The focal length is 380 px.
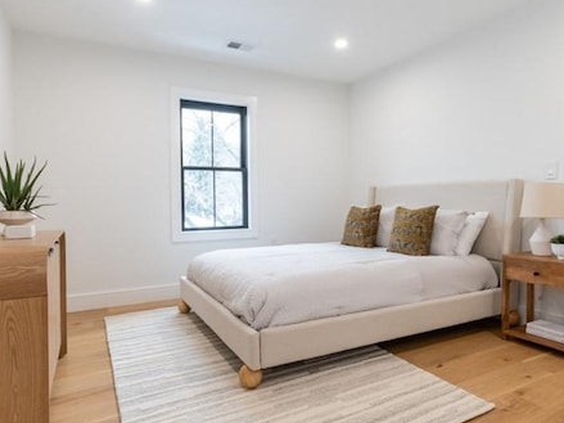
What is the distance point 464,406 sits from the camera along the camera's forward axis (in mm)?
1836

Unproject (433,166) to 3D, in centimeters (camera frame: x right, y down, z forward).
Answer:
(156, -47, 383)

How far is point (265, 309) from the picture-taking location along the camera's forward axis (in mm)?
2088

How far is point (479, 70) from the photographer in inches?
131

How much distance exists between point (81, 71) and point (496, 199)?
154 inches

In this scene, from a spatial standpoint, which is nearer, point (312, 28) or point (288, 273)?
point (288, 273)

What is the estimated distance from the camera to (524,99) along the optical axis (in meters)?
2.98

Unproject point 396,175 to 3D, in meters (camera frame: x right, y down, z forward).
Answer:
(1.31, -0.42, 4.28)

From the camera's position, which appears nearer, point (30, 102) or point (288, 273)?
point (288, 273)

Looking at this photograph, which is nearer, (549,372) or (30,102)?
(549,372)

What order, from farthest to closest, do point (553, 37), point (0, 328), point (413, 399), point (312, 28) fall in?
point (312, 28)
point (553, 37)
point (413, 399)
point (0, 328)

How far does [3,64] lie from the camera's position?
3003 mm

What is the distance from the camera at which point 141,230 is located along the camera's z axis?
3862mm

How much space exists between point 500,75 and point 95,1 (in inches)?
132

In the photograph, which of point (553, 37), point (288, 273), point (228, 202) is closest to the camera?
point (288, 273)

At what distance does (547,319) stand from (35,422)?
3262 millimetres

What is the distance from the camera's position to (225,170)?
4.38 metres

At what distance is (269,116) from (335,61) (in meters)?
0.98

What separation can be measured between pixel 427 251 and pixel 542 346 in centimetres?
99

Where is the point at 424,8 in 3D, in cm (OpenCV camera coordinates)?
(117, -167, 303)

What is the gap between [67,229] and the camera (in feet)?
11.7

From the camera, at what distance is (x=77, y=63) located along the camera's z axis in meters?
3.58

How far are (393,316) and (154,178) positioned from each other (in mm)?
2727
